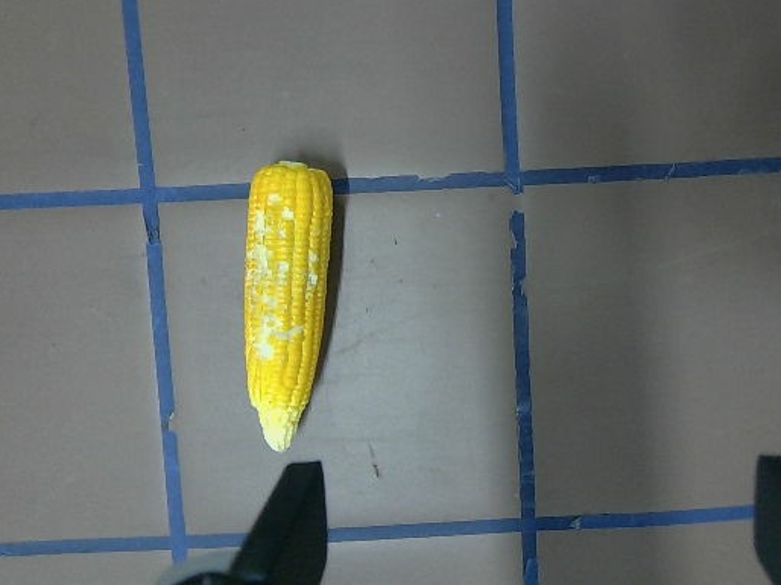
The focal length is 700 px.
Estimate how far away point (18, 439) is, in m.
0.471
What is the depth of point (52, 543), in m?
0.478
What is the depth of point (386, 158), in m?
0.459
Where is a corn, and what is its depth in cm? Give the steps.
Location: (290, 198)
Opposite edges: (273, 447), (293, 163)
Size in pixels = sqrt((293 - 273)^2 + (447 - 163)^2) = 285 px
True size: about 18.1 cm
Depth = focal length * true size / size in pixels = 700 * 18.1 / 285 = 44.5 cm
